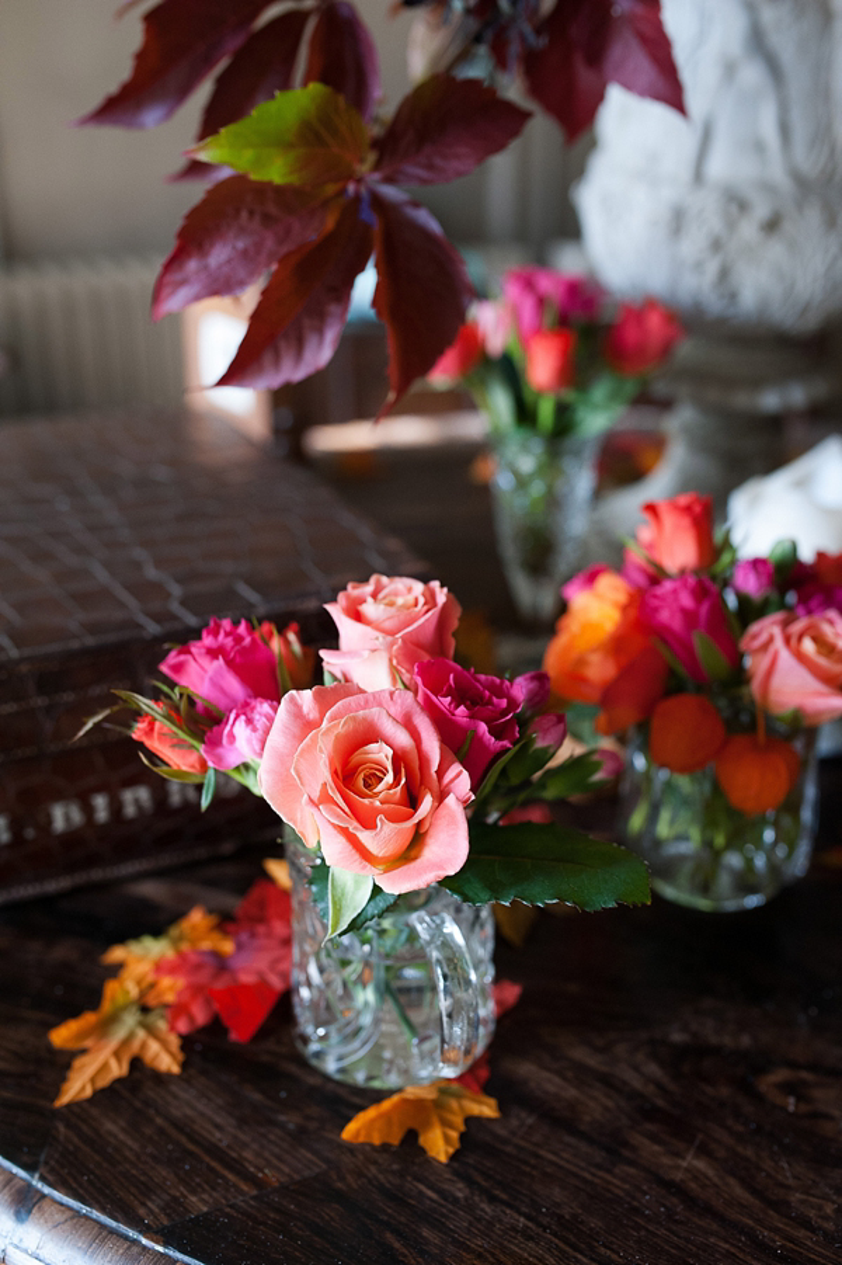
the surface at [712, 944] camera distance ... 66.8 centimetres
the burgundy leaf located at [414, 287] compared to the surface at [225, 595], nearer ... the burgundy leaf located at [414, 287]
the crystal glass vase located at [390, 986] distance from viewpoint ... 58.4 centimetres
